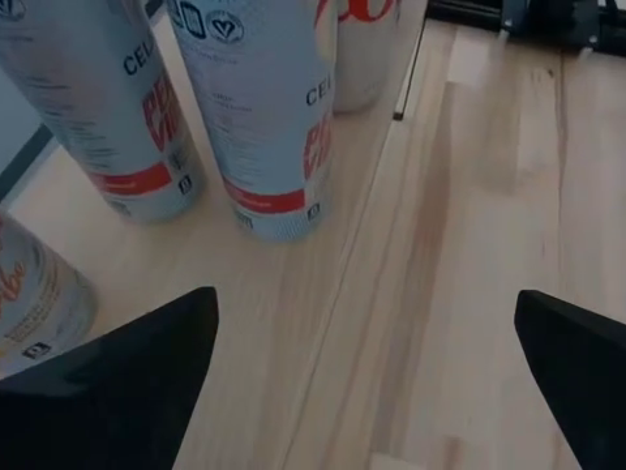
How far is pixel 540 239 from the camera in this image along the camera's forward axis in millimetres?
399

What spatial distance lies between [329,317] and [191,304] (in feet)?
0.43

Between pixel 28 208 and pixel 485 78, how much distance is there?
1.615 feet

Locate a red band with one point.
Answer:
(136, 180)

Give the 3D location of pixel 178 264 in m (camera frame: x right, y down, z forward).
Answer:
(-0.072, 0.016, 0.231)

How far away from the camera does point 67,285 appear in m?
0.20

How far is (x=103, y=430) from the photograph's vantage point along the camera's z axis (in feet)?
0.21

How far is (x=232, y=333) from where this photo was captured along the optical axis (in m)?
0.21

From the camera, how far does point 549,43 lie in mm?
537

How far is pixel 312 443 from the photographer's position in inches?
12.58

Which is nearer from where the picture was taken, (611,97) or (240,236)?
(240,236)

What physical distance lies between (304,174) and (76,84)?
9.2 centimetres

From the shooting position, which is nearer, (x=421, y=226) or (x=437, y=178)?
(x=421, y=226)

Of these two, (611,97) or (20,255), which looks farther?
(611,97)

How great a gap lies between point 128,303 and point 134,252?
0.03 m

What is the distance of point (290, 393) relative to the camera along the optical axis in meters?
0.20

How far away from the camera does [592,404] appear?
0.08 meters

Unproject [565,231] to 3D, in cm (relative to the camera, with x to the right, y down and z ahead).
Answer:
(25.2, -0.3, 40.4)
